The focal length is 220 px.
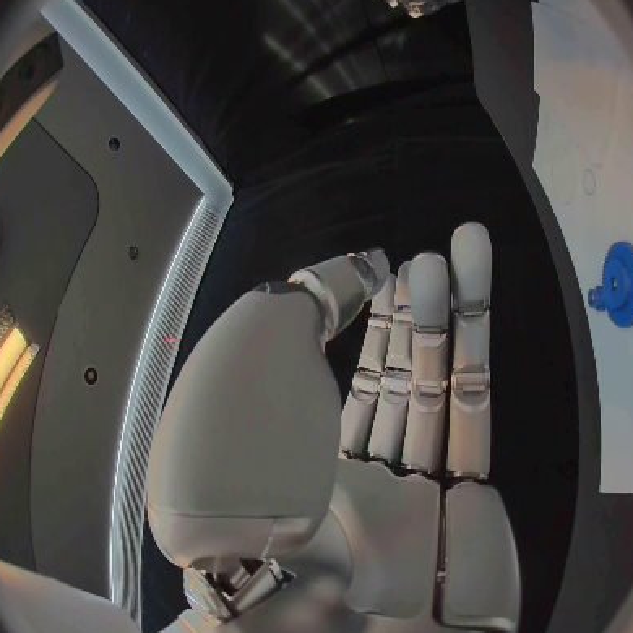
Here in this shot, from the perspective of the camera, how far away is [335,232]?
1065 millimetres

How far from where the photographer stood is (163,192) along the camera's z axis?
1343 millimetres

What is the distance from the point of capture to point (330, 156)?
1321mm

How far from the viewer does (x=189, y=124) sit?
146.4 centimetres

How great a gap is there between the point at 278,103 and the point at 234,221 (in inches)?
30.67

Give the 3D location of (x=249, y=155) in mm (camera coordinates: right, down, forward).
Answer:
(-579, -1114, 1671)

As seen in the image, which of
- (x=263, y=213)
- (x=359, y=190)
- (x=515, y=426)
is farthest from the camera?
(x=263, y=213)

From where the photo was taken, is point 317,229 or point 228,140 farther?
point 228,140

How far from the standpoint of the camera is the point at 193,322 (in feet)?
4.804

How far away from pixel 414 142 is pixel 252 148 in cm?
128.3

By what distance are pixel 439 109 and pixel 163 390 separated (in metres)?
2.292

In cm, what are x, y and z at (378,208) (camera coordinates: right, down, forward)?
(29.4, -41.4, 98.2)

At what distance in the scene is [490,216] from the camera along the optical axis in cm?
68.9

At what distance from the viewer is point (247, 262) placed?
1.355 m

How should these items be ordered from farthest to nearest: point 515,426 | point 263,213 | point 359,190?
1. point 263,213
2. point 359,190
3. point 515,426

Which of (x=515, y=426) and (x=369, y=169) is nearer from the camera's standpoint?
(x=515, y=426)

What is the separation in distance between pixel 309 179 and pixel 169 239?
1071 millimetres

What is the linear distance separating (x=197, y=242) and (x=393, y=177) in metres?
1.423

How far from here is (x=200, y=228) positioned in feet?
5.160

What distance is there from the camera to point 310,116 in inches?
53.98

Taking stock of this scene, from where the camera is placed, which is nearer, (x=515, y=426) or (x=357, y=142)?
(x=515, y=426)

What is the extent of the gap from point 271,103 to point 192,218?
3.047 feet

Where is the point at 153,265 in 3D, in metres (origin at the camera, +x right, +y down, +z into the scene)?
(-1.152, -0.303, 1.306)
